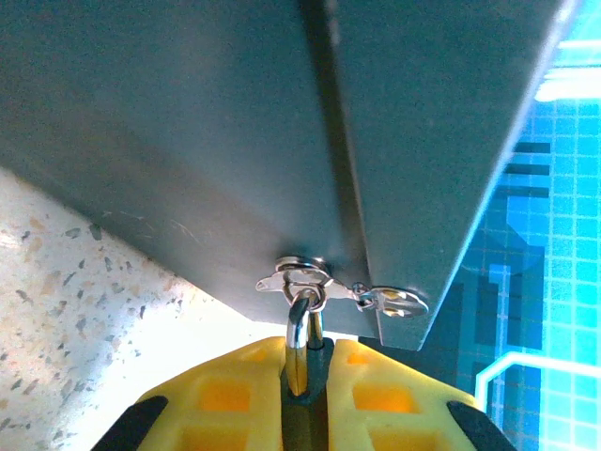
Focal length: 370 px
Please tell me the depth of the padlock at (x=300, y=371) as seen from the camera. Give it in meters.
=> It's roughly 0.076 m from the lens.
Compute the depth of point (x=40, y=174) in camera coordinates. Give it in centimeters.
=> Looks like 6.8 cm.
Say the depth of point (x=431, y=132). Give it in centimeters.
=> 4.2 cm.
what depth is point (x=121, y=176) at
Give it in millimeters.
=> Maybe 67 mm.
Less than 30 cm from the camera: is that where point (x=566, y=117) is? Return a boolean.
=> False
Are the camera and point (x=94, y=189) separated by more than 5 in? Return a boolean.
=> False
